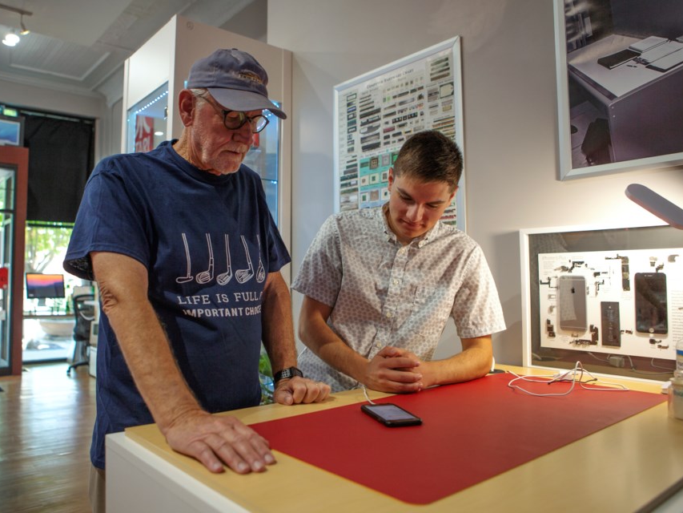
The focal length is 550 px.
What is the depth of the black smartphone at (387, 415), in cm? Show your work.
Edges: (360, 407), (422, 423)
True size parallel to the image plane ≈ 12.6 cm
Apparent size = √((422 - 360)² + (423 - 407)²) = 64 px
Depth = focal length × true size / apparent size = 550 × 12.6 / 64 = 108.3 cm
